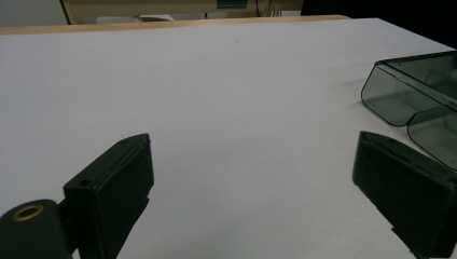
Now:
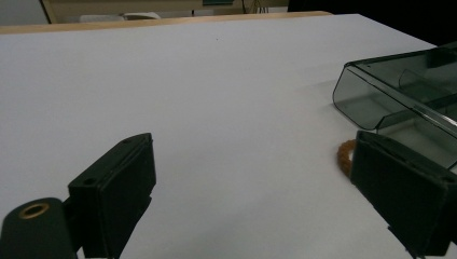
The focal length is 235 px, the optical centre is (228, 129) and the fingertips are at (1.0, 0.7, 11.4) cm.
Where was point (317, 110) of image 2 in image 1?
[343, 108]
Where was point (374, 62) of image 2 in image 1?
[405, 61]
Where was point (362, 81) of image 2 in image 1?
[394, 79]
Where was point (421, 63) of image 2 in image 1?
[448, 63]
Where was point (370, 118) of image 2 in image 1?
[400, 115]
